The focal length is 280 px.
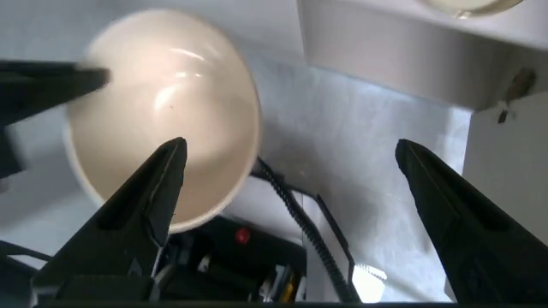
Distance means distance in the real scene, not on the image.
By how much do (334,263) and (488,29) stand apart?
16.99 inches

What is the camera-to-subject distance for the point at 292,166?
31.31 inches

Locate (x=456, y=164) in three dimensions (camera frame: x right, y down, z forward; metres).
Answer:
(0.485, 0.030, 0.722)

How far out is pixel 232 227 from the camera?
570 millimetres

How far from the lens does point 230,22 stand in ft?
1.77

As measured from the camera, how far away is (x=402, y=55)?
0.63 metres

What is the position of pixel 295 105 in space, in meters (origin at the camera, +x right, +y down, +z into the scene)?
(0.069, -0.136, 0.798)

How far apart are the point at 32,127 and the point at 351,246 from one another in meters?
0.80

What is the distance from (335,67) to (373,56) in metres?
0.09

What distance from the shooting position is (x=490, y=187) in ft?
1.67

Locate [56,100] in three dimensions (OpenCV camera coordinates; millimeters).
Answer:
(-152, -37, 196)

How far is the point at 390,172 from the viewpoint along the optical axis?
0.75 m

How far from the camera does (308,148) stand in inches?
31.08

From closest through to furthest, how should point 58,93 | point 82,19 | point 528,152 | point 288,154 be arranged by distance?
point 58,93
point 528,152
point 82,19
point 288,154

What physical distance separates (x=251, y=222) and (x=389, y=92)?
1.690 ft

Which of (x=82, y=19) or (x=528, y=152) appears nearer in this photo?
(x=528, y=152)

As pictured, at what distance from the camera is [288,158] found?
797 mm

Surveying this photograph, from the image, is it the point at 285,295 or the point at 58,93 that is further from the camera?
the point at 285,295

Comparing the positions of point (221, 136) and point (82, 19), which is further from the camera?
point (82, 19)

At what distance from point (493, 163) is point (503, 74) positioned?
0.641 ft

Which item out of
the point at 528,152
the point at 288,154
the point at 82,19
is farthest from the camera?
the point at 288,154

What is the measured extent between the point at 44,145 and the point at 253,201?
0.47m

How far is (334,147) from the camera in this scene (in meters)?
0.78
